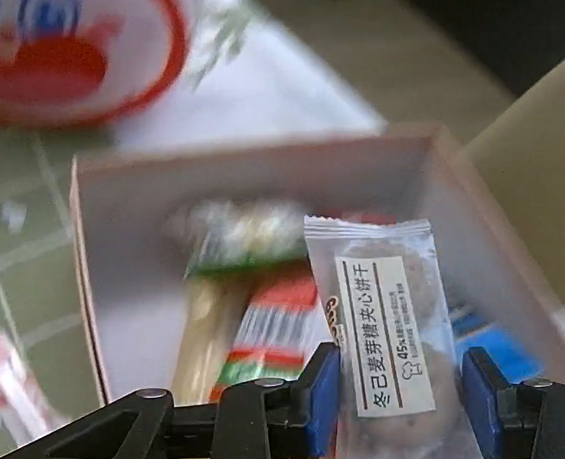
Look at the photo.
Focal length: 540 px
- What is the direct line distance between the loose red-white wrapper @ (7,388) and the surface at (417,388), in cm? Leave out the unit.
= 18.5
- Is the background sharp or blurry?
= Blurry
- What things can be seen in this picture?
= There is a black and blue gripper, a clear packet with a white label, an open box with other packets in it, and part of a round red and white item.
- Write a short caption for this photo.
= A gripper holds a clear snack packet with a white label over an open box.
